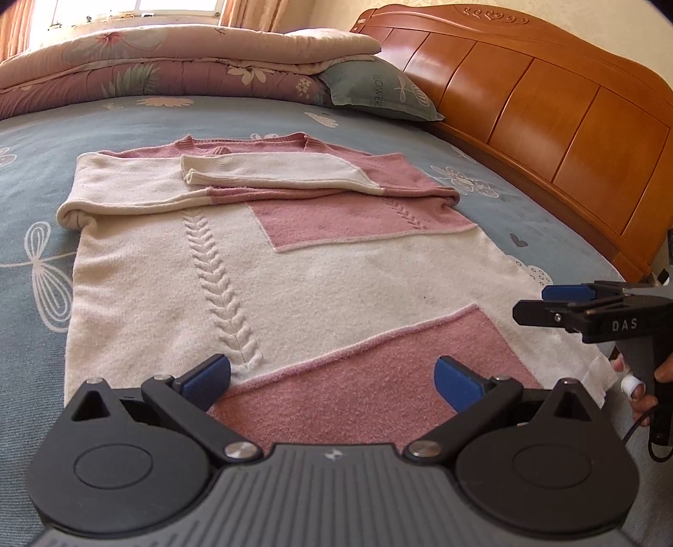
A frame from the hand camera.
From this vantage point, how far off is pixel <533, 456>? It's roughly 49 mm from the lens.
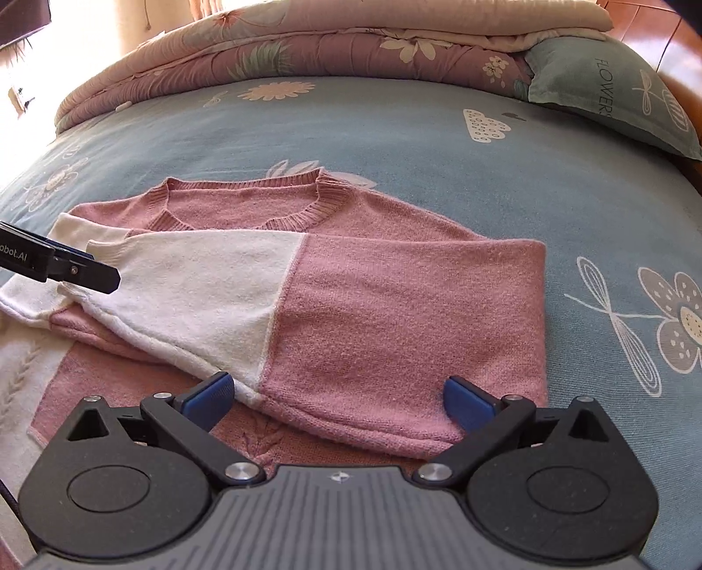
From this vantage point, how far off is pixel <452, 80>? It's roughly 529 mm from the lens.
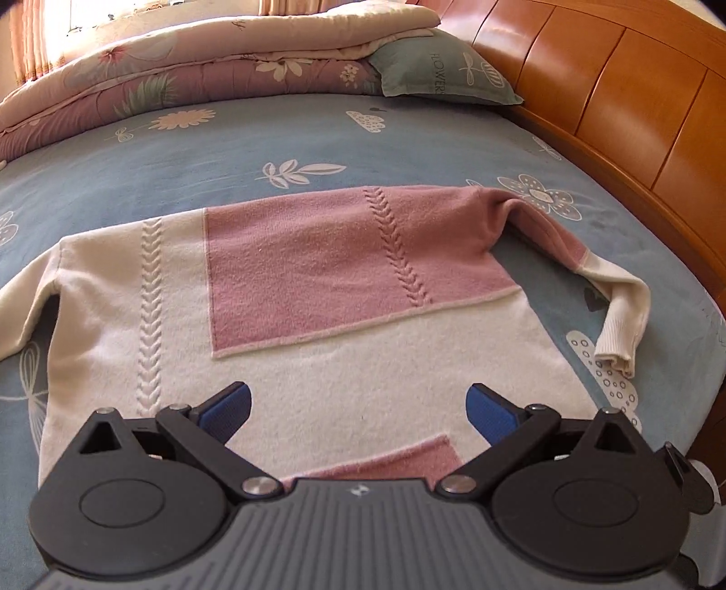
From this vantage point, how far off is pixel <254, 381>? It's roughly 219 mm from the lens.
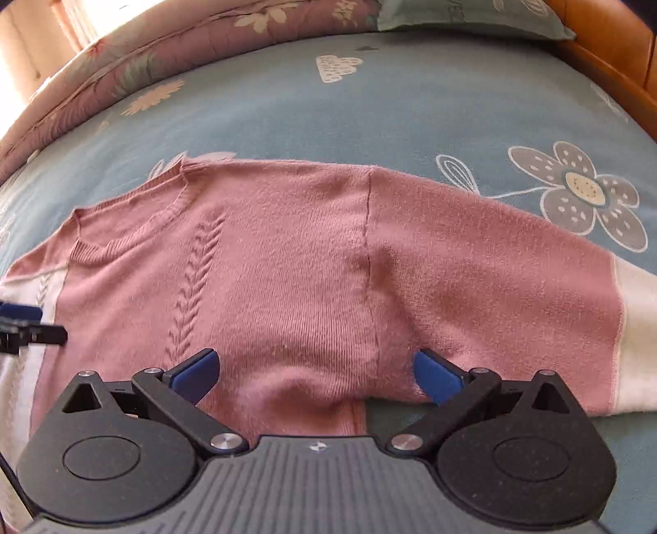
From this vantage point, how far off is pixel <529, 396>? It's roughly 68 mm from the lens.
